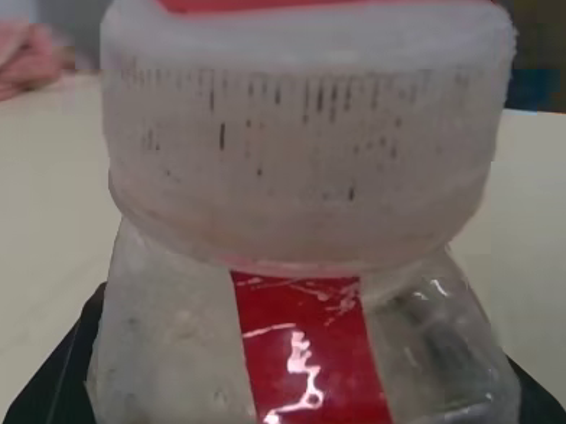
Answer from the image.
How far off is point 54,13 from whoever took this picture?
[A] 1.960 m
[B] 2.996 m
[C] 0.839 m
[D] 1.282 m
C
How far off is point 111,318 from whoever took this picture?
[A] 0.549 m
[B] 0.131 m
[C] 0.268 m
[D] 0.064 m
D
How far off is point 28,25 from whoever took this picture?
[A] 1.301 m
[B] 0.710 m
B
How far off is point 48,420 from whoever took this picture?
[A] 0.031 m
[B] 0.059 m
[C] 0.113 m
B
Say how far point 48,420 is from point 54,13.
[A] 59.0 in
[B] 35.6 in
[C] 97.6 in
B
